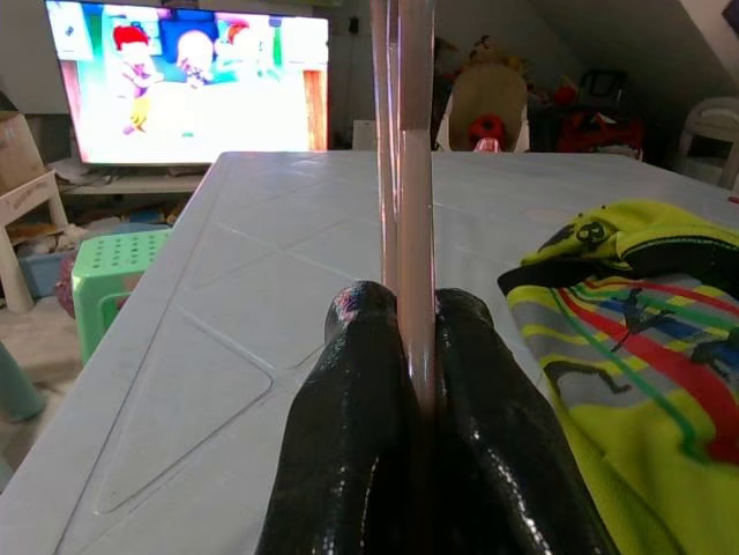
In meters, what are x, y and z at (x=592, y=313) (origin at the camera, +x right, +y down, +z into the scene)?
(0.127, 0.021, 0.265)

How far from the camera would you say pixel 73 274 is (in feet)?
3.392

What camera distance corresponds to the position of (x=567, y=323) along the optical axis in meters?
0.264

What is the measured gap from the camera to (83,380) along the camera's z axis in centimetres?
22.2

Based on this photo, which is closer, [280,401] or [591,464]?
[591,464]

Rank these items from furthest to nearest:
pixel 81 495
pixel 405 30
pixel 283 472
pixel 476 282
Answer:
1. pixel 476 282
2. pixel 81 495
3. pixel 405 30
4. pixel 283 472

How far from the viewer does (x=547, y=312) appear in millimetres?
274

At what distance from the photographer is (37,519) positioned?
0.156 meters

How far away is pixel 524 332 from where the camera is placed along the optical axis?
0.892 feet

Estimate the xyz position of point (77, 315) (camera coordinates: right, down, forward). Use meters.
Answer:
(-0.677, 0.084, 1.053)

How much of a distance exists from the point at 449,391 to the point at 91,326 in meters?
1.204

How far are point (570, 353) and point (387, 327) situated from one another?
0.639 feet

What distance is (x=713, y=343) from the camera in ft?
0.686

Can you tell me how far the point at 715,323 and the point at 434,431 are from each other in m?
0.214

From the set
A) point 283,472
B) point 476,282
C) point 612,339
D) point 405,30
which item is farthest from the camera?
point 476,282

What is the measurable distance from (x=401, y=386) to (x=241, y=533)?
0.124 m

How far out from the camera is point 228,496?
0.169 m

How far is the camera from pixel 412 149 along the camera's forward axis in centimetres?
8.8

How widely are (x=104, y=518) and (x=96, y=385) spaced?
80 mm

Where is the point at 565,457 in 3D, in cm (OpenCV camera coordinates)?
(2.5, 2.4, 6.0)

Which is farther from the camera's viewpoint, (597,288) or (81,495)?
(597,288)

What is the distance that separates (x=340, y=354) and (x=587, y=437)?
168 mm
